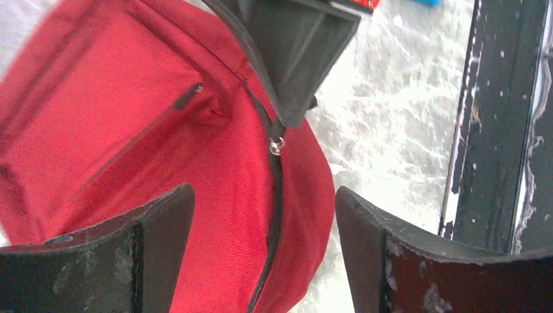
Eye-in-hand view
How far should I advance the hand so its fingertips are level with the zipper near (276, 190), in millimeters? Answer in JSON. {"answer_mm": 29}
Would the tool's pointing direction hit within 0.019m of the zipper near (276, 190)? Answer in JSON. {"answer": false}
